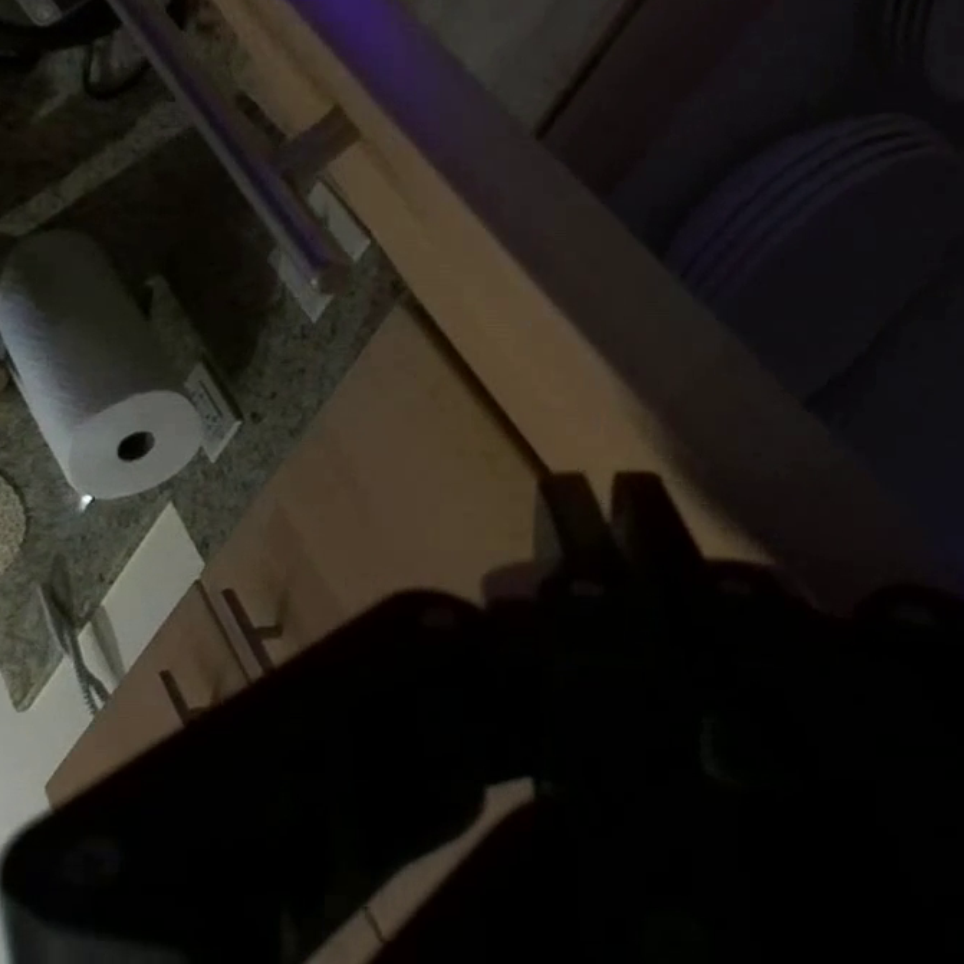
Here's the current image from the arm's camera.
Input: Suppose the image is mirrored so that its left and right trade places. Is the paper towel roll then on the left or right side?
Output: Right
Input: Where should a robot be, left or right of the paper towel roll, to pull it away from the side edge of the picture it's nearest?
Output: Right
